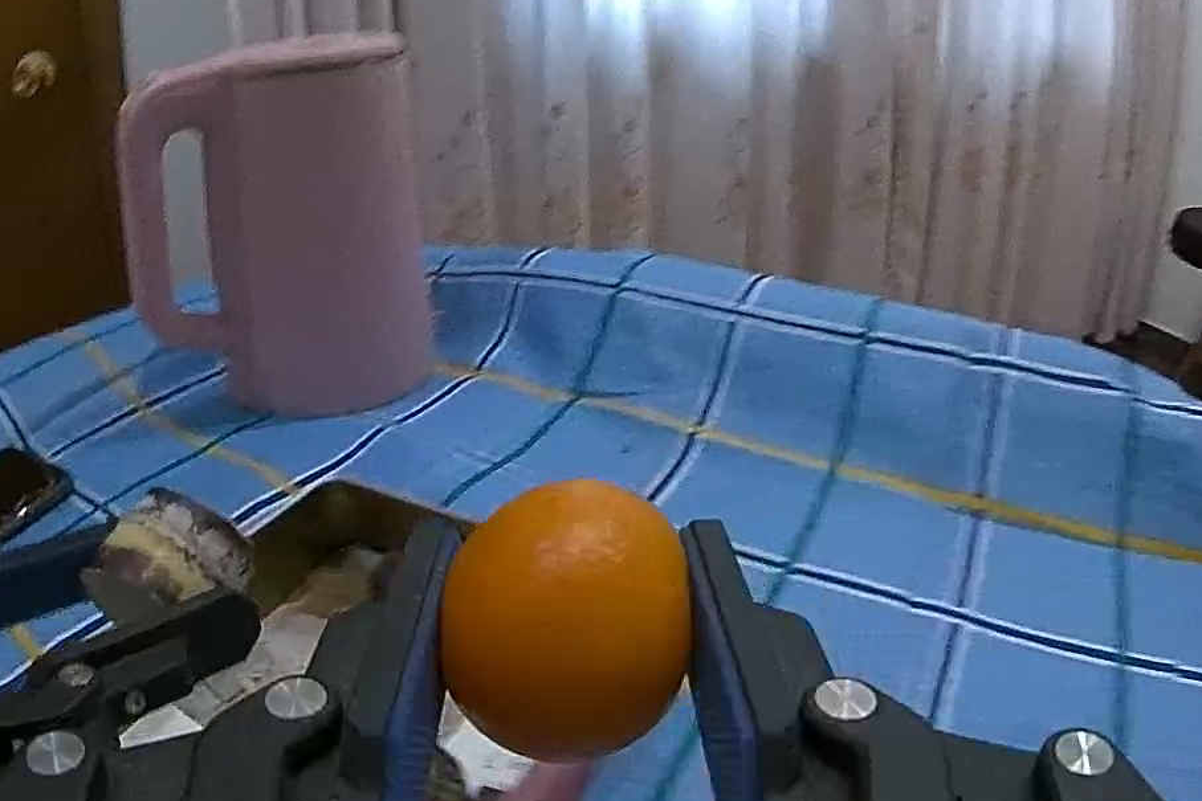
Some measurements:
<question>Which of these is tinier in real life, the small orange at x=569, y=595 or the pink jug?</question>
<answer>small orange</answer>
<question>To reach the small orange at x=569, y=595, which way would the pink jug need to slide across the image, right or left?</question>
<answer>right</answer>
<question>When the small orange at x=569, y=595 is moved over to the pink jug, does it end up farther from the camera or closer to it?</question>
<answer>farther</answer>
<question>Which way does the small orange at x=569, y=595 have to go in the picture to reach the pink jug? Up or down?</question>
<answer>up</answer>
